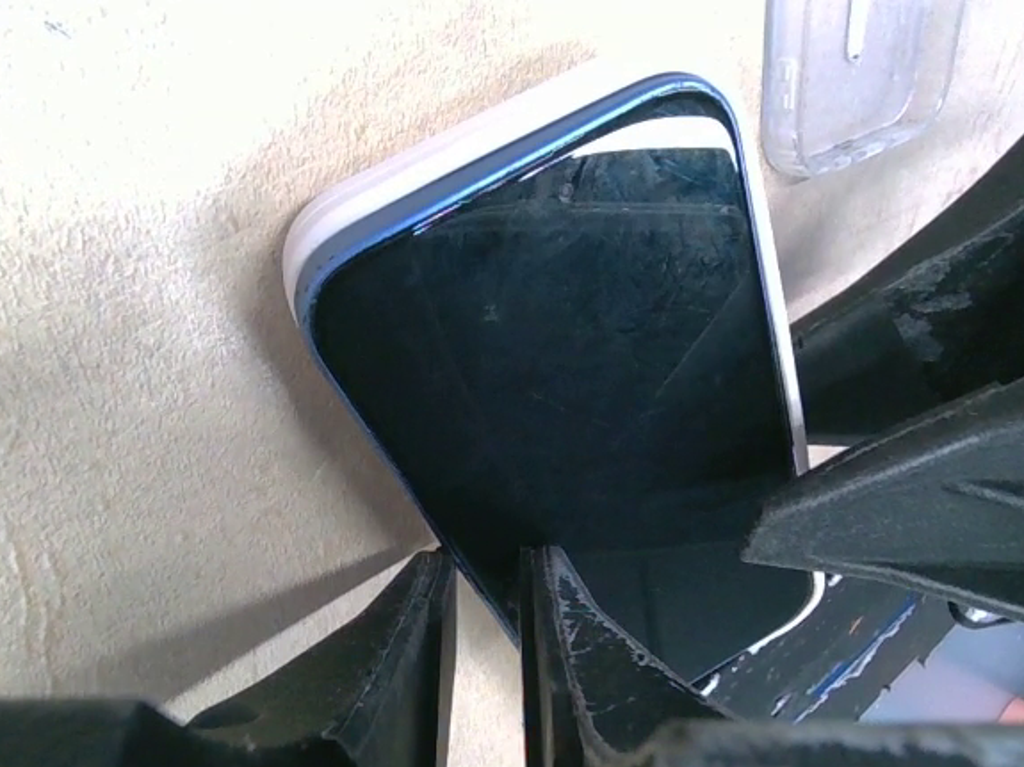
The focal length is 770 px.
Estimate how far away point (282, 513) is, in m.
0.133
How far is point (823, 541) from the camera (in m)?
0.137
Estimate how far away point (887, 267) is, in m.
0.157
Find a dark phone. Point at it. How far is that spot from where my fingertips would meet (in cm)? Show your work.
Where the fingertips would meet: at (493, 564), depth ≈ 14.8 cm
Dark phone: at (540, 330), depth ≈ 12.1 cm
Forward = object depth − fingertip depth = 12.1 − 14.8 = -2.7 cm
Right of the fingertips ≈ 0.9 cm
Down from the fingertips ≈ -4.1 cm
Total distance = √(forward² + right² + down²) = √((-2.7)² + 0.9² + (-4.1)²) = 5.0 cm
